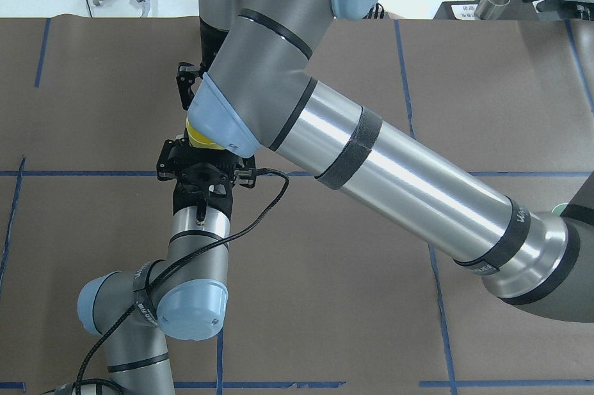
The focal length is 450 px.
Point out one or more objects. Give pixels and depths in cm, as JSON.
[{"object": "metal cup", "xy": [489, 9], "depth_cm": 107.7}]
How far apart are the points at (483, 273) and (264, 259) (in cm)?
44.1
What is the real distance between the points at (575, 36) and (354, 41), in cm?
51.1
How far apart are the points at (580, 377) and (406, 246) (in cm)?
35.5
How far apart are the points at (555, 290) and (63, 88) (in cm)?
93.5
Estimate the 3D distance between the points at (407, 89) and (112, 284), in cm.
77.4
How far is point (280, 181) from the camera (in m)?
0.894
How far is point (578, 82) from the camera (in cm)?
98.5
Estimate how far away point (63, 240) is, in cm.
84.9
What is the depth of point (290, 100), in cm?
38.2
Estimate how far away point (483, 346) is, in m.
0.787
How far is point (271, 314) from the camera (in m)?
0.797
